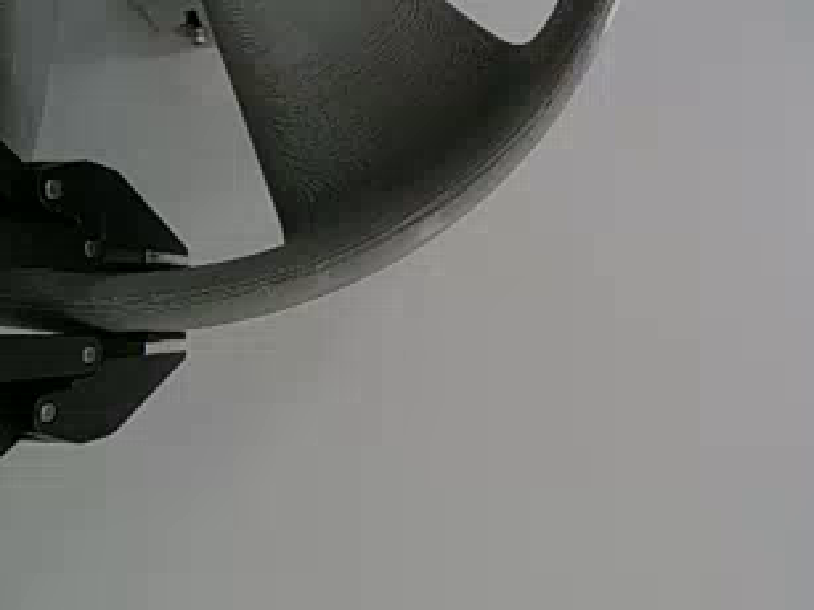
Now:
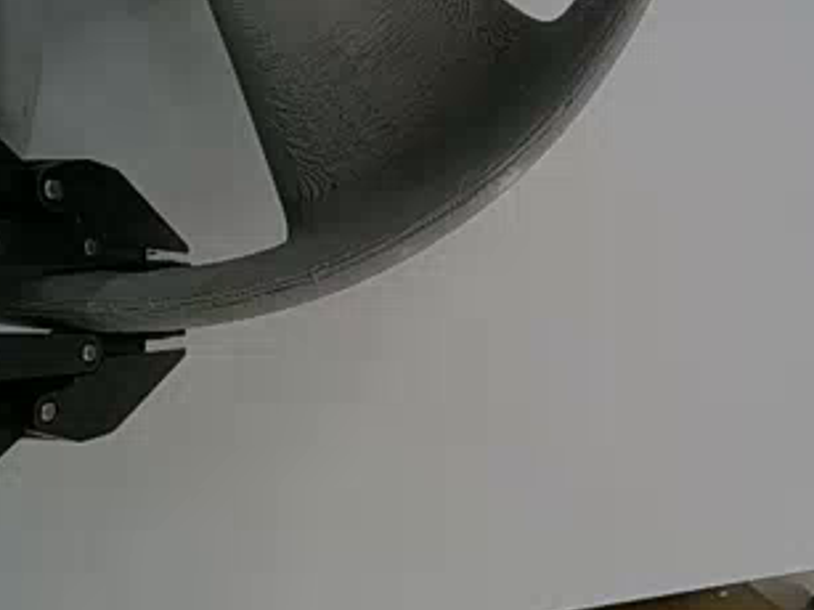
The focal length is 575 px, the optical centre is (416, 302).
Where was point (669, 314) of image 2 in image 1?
[534, 474]
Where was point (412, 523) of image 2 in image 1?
out of view
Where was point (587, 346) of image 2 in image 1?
[458, 493]
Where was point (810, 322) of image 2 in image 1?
[658, 498]
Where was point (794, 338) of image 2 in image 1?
[643, 510]
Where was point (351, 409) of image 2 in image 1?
[231, 522]
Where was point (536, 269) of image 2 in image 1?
[422, 417]
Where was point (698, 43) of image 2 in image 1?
[583, 248]
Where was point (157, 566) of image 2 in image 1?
out of view
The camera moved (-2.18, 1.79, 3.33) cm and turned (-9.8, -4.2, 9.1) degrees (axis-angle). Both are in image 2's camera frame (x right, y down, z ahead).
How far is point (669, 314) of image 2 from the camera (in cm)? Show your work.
In image 1: (534, 474)
Lens distortion: small
Corrected for the turn = (534, 474) rotated by (9.8, 4.2, -9.1) degrees = (592, 350)
Shift in x = 592 - 669 = -77 px
Pixels from centre = 592 - 416 = 176 px
Depth = (focal length * move right - pixels from centre * move ahead) / shift = (575 * (-2.18) - 176 * 3.33) / (-77) = (-1253.5 - 586.08) / (-77) = -1839.58 / (-77) = 23.9 cm
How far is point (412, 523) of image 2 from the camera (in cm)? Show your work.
In image 1: out of view, so can't triangulate
Depth by eye ~ 23.3 cm
